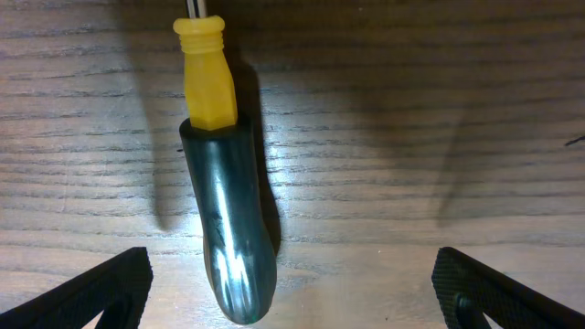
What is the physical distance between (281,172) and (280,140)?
11 mm

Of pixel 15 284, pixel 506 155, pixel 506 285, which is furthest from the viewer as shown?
pixel 15 284

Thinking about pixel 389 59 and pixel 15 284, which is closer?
pixel 389 59

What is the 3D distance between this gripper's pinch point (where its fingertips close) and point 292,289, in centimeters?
3.6

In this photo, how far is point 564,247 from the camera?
0.112 meters

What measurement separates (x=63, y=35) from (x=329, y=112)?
0.069 metres

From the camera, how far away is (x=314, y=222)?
0.105 metres

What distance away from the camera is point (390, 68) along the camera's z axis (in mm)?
76

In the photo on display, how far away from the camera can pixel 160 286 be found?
0.409ft

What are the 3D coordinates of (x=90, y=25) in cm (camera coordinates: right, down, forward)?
(-4.8, -3.3, 7.1)

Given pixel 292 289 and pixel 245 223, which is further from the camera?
pixel 292 289

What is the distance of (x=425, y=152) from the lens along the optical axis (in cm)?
9.0

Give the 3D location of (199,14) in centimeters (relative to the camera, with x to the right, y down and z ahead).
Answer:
(-2.1, -3.4, 6.8)

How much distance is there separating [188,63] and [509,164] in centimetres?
9.7

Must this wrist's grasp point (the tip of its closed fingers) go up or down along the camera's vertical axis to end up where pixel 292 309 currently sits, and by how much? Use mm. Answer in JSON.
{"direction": "down", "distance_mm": 31}

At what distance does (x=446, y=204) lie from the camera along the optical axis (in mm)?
101

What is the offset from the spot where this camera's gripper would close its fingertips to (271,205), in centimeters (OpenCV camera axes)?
(-0.6, -2.1, 0.6)

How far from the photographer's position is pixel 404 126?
0.085 metres

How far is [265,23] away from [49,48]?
5.5 cm

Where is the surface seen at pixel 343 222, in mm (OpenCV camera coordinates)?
(19, 21, 105)

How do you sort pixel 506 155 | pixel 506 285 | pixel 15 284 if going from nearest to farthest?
pixel 506 285 < pixel 506 155 < pixel 15 284

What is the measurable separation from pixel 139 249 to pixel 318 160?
6.2 centimetres

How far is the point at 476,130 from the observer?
86 mm

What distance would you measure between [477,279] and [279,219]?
60 millimetres

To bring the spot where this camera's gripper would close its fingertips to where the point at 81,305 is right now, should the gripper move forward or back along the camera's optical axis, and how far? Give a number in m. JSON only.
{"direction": "back", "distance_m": 0.029}

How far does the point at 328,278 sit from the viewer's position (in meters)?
0.122

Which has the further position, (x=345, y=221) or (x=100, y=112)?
(x=345, y=221)
